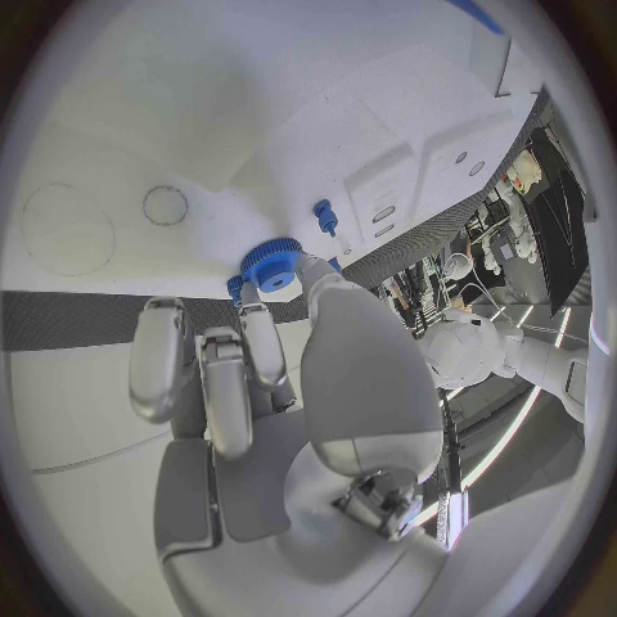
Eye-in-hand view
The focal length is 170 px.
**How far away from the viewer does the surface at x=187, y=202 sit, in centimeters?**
roughly 7.1 centimeters

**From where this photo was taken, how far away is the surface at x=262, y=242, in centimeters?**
roughly 13.3 centimeters

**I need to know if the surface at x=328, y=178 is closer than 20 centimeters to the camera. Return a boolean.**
true

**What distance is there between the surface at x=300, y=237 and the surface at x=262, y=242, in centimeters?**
roughly 3.4 centimeters

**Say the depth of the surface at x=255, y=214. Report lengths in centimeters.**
roughly 10.2 centimeters

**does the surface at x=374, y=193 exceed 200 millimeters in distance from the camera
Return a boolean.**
false

